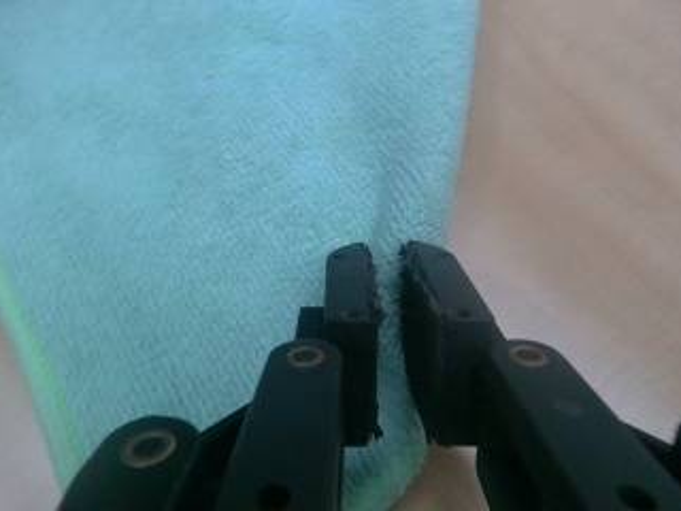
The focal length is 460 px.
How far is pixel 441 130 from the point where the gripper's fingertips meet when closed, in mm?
41

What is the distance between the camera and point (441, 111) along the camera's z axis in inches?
4.66

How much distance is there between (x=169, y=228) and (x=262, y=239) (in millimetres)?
26

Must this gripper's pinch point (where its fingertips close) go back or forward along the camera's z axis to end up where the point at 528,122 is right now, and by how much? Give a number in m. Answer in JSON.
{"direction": "forward", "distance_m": 0.020}

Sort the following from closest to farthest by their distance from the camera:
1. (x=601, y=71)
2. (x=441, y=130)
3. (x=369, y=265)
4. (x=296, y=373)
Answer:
(x=296, y=373) < (x=369, y=265) < (x=441, y=130) < (x=601, y=71)

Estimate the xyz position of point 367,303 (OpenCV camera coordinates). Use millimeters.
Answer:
(5, 8, 78)

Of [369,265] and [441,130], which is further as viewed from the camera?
[441,130]

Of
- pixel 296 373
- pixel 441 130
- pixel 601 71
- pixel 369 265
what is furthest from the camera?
pixel 601 71

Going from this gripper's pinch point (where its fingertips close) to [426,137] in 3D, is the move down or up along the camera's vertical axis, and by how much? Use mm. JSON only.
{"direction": "up", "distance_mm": 36}

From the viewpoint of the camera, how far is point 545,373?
6.4 cm

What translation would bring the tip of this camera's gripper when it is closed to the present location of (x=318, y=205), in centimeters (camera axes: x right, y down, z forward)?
(-1.6, -1.9, 0.2)

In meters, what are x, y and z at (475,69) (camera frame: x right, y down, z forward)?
(0.040, -0.055, 0.136)

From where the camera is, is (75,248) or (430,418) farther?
(75,248)

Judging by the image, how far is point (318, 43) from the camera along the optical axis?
0.464 ft

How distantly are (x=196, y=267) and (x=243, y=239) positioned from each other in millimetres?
13

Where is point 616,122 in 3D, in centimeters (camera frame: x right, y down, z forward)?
(7.8, -3.8, 12.9)

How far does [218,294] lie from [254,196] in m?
0.028

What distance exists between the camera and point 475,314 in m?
0.073

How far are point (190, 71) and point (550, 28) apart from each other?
0.376 ft

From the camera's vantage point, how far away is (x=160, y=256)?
11.5 centimetres

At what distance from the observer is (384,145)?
11.9 centimetres

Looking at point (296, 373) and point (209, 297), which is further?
point (209, 297)

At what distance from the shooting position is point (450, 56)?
127mm

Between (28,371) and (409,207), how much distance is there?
95 mm

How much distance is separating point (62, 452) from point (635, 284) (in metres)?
0.139

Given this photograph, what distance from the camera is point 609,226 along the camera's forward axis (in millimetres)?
118

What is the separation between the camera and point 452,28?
13.2 cm
